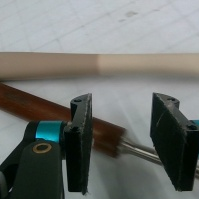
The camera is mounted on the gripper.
<question>Is the brown-handled ladle at (37, 111) more distant from the camera than 20 centimeters?</question>
<answer>No.</answer>
<question>Measure the surface at (137, 117) to the brown-handled ladle at (37, 111), straight line. [centimeters]</question>
<answer>6 centimeters.</answer>
<question>Less than 30 centimeters from the camera: is that where the surface at (31, 18) is?</question>
<answer>Yes.</answer>
<question>Work out which of the surface at (59, 91) and the surface at (10, 176) is closer to the camera.</question>
<answer>The surface at (10, 176).</answer>
